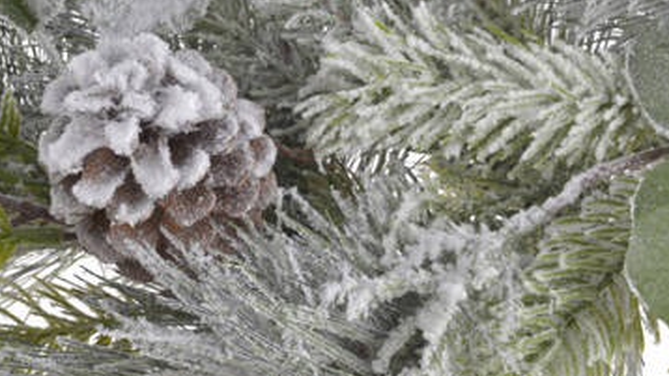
Question: The snow-covered sprig at <468, 96> is how far from the camera in centimeters?
Answer: 44

Question: Estimate how far from the lens the pine cone at <152, 150> is. In centimeters, please.
Answer: 43

Question: Quick one: depth of pixel <169, 195> in centimeters?
Answer: 43

Question: Depth of pixel <565, 371> from the viewer in centimeters?
Answer: 46

Question: Depth to pixel <38, 68>, please. In centimeters, please.
Answer: 49

Question: Give me the depth of pixel <227, 335>. In centimeters, please.
Answer: 42

